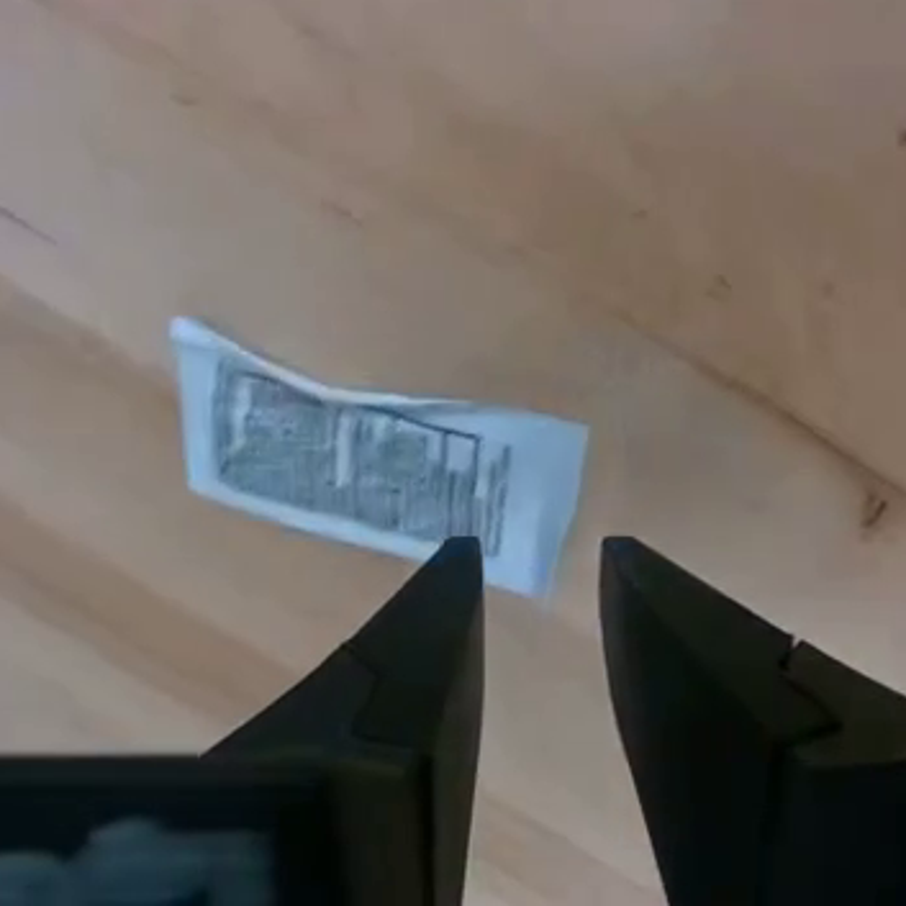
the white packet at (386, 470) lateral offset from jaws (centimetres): 2.4 to the left
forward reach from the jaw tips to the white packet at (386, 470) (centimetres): 1.8
